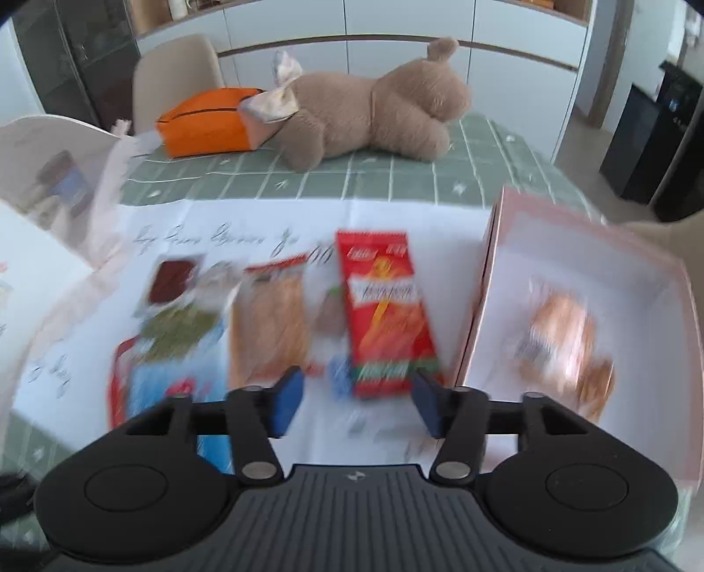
- Going by the photo, to move the small red packet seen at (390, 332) to where the orange pouch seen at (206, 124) is, would you go right or left?
- left
- Relative to the orange pouch, is the small red packet closer to or farther from the camera?
- closer
- To reach the small red packet, which vertical direction in the picture must the orange pouch travel?
- down
- Considering only width, is the small red packet too wide to pass between fingers opened to 10 centimeters? Return a boolean.
- false
